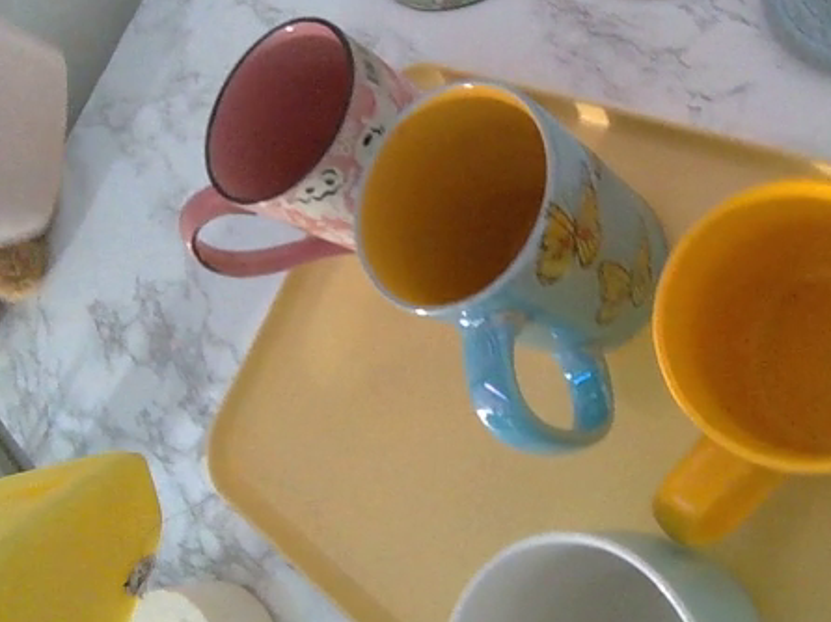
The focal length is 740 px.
Prompt: If the arm is centered on the blue butterfly cup at pixel column 496, row 205 and needs to be centered on the pink cup at pixel column 291, row 121, does it move left or right in the camera view?
Response: left

Prompt: If I put my fingers on the right side of the yellow cup at pixel column 803, row 326, from the camera's view, are they between the yellow cup at pixel column 803, row 326 and the held cup at pixel column 599, row 252?
Response: no

Prompt: If the arm adds an item to the left end of the row formed by the blue butterfly cup at pixel column 496, row 205 and the pink cup at pixel column 291, row 121, which one does it go next to, the blue butterfly cup at pixel column 496, row 205 or the pink cup at pixel column 291, row 121?
Response: the pink cup

Prompt: To slide the yellow cup at pixel column 803, row 326 away from the held cup at pixel column 599, row 252, which way should I push it, left or right, from the camera's view?
Response: right

